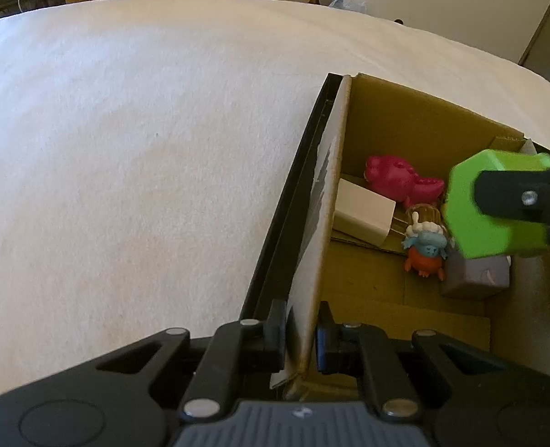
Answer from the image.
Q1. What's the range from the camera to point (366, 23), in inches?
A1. 18.1 in

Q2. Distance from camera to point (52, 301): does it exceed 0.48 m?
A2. No

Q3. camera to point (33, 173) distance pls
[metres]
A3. 0.268 m

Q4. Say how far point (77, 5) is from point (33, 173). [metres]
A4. 0.485 m

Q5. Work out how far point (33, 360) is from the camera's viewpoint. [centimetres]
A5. 17.8 cm

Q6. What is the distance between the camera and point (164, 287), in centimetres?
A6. 21.7 cm

